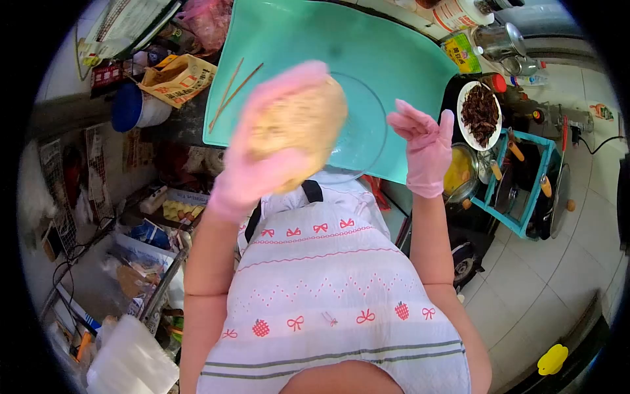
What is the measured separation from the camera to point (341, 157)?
21.27 inches

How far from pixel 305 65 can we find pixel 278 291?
0.213 meters

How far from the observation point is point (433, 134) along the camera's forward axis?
10.28 inches

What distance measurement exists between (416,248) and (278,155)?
29.5cm

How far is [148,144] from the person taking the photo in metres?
0.737

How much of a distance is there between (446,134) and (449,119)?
0.028m

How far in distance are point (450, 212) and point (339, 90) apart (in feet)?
2.135

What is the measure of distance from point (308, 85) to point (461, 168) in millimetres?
666

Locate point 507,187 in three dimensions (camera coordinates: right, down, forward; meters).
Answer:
(0.711, -0.067, 0.551)

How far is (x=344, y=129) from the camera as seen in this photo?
535 millimetres

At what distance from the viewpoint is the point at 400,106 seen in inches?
10.20

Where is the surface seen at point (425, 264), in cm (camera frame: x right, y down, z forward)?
(17.1, 10.3, 31.1)

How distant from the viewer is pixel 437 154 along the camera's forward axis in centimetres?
24.4

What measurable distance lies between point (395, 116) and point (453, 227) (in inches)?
24.23

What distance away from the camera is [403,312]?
0.173 m

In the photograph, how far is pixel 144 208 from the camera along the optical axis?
0.601 metres

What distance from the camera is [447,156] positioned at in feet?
0.807

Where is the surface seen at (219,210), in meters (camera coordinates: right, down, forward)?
(-0.112, 0.006, 0.191)
